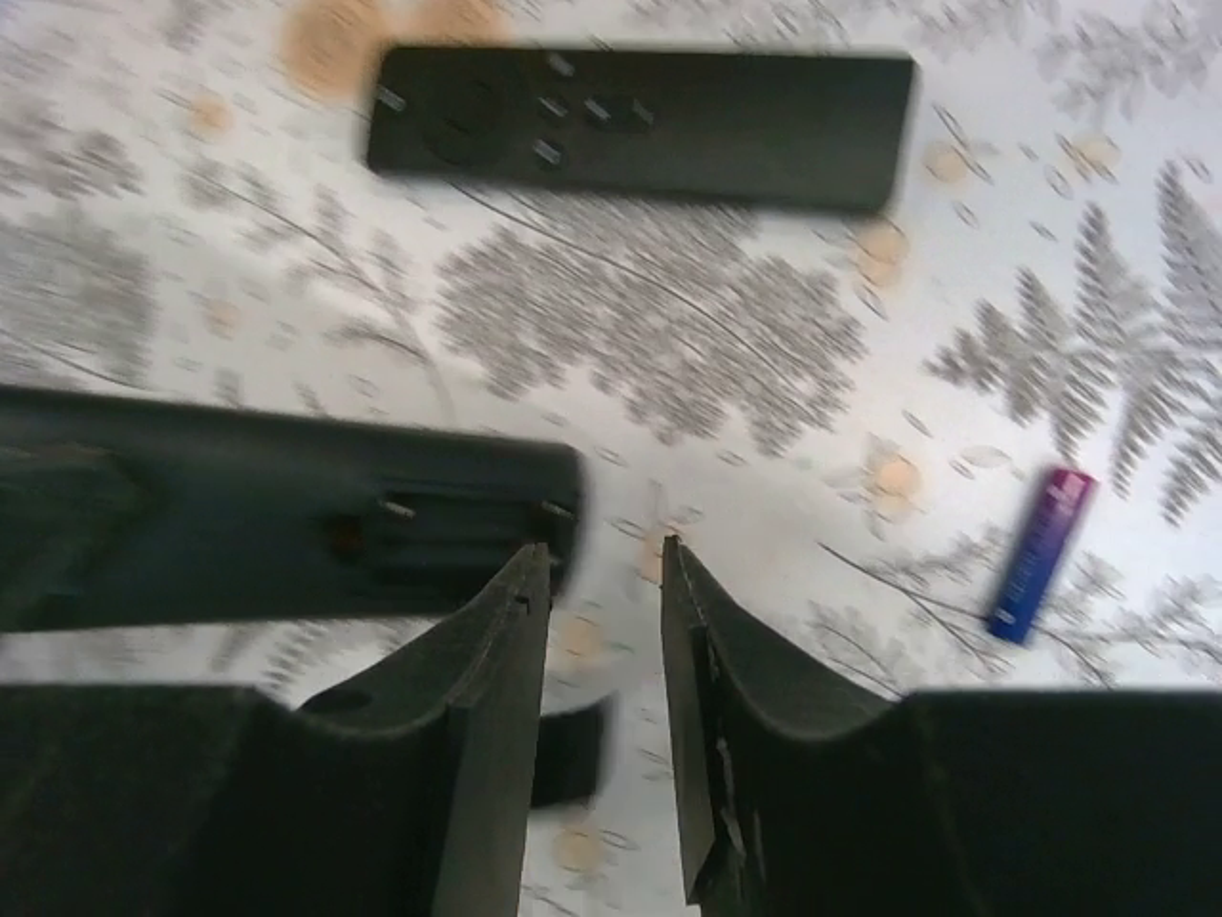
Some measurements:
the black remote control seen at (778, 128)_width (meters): 0.036
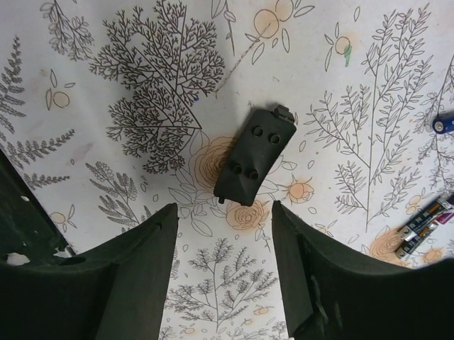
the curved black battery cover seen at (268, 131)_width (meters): 0.026
